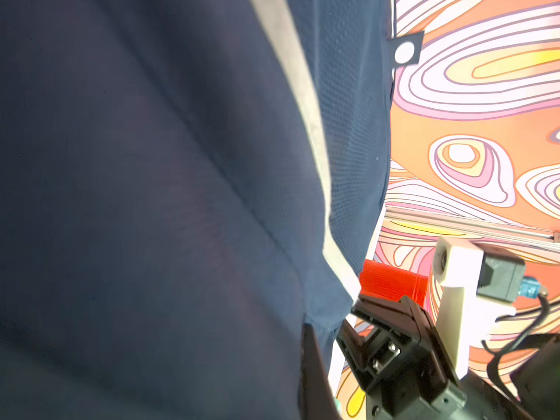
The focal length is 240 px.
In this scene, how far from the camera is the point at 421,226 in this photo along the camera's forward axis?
2.625ft

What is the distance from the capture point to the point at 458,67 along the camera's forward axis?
0.433 metres

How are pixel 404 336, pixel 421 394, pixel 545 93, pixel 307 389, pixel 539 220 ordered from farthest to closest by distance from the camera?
pixel 539 220, pixel 545 93, pixel 404 336, pixel 421 394, pixel 307 389

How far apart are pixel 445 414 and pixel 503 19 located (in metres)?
0.490

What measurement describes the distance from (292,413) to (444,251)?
180mm

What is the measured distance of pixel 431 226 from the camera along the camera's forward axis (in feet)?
2.574

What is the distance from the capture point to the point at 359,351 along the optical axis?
0.726 ft

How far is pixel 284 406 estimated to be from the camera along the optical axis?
62 mm

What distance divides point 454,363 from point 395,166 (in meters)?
0.579

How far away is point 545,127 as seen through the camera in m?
0.458

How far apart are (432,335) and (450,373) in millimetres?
33

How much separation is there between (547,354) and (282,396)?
247 millimetres

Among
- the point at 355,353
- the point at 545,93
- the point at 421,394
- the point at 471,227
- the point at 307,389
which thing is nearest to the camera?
the point at 307,389

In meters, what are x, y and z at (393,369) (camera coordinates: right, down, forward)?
(0.091, 0.118, 0.198)

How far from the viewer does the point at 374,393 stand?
20.1 cm

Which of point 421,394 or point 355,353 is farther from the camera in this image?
point 355,353

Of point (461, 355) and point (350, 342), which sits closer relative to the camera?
point (461, 355)

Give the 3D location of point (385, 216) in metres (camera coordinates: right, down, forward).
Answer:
(0.370, 0.020, 0.866)

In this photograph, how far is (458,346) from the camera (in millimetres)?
181

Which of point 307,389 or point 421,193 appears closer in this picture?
point 307,389

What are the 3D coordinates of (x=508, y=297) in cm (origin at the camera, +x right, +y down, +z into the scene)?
(15.7, 5.6, 17.1)

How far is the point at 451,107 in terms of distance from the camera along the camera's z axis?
497 millimetres

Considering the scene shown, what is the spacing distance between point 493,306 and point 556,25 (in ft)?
1.398
